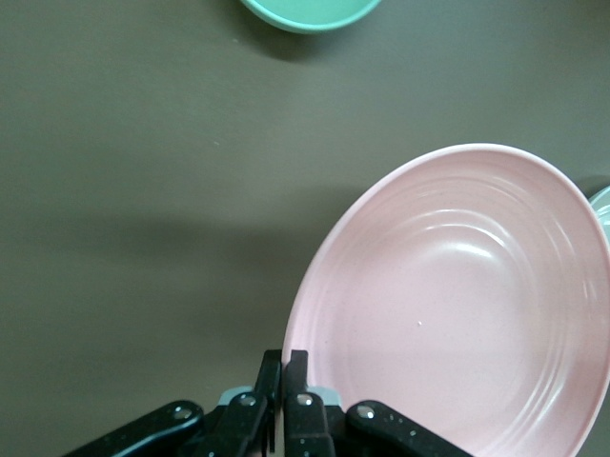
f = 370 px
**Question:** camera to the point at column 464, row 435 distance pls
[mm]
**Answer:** About 199 millimetres from the camera.

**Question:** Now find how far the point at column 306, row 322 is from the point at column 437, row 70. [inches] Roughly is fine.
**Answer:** I'd say 11 inches.

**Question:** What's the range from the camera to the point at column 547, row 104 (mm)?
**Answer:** Estimated at 363 millimetres.

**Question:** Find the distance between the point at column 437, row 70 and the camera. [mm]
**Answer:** Looks like 332 millimetres.

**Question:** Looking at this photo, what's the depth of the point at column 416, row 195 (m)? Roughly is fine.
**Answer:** It's roughly 0.17 metres from the lens.

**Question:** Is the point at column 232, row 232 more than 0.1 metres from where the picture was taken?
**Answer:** yep

